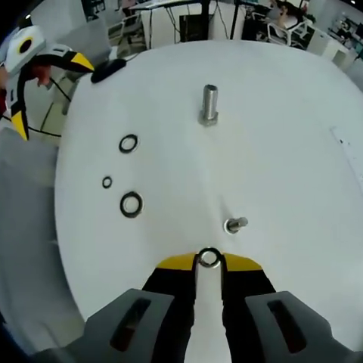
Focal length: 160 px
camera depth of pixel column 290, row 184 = 19.2 centimetres
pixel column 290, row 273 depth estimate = 15.0 centimetres
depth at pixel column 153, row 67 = 32.0 centimetres
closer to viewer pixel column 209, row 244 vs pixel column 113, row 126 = Pixel column 209, row 244
